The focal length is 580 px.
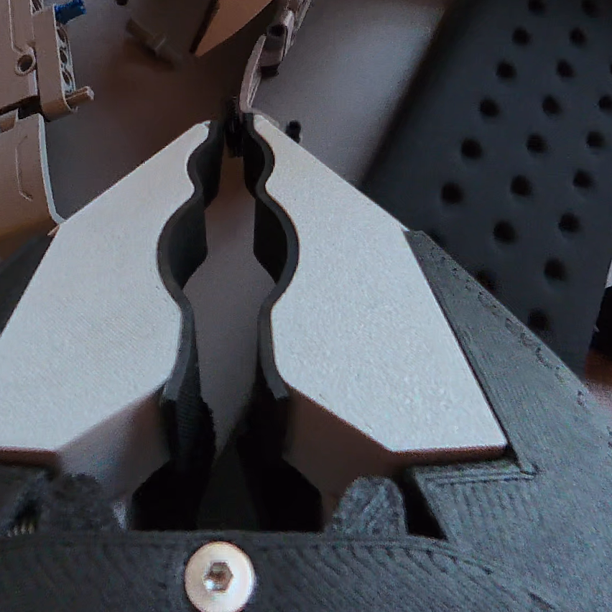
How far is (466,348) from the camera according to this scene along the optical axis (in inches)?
3.22

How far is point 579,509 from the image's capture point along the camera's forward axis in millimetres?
68

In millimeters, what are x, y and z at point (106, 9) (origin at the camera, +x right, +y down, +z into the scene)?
(-74, -111, 189)

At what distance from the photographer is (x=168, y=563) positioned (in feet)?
0.186

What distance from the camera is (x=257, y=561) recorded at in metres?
0.058

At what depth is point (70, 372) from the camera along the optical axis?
0.074 m

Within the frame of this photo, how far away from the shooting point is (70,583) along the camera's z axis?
55 millimetres

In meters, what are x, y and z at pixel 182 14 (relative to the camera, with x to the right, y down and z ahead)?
(-0.048, -0.113, 0.201)

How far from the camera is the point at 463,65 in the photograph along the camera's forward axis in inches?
8.81

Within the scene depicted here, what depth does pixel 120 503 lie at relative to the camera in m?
0.081

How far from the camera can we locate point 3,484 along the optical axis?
0.064 meters
